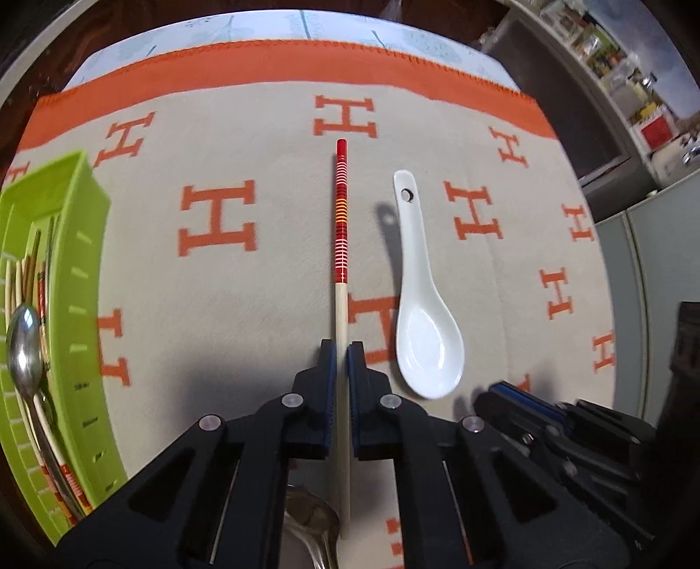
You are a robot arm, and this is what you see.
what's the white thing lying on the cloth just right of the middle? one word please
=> spoon
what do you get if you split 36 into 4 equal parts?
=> each part would be 9.
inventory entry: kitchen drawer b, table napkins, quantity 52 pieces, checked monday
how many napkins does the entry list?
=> the entry lists 52 pieces.
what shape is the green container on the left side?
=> a long rectangular box
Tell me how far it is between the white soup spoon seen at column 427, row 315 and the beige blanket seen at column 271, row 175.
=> 12.0 cm
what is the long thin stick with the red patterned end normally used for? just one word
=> eating
